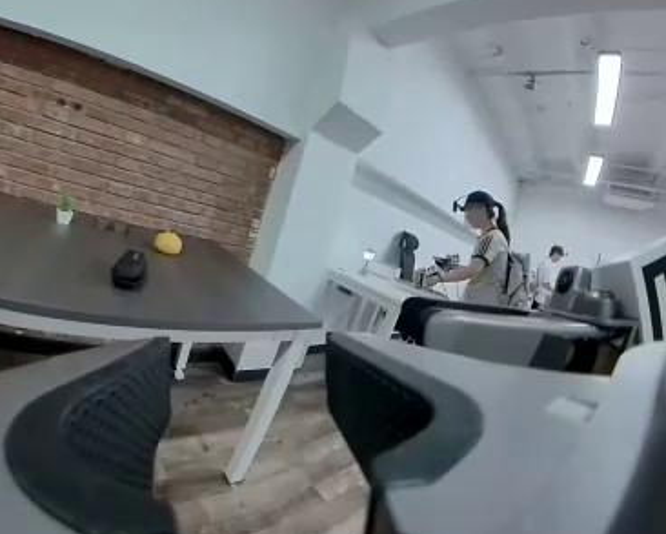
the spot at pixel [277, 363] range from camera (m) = 0.8
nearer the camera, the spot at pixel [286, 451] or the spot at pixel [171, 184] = spot at pixel [171, 184]
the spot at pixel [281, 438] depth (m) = 1.3
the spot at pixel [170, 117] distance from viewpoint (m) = 0.9
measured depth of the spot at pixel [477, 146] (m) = 3.4
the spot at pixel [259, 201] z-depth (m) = 1.5
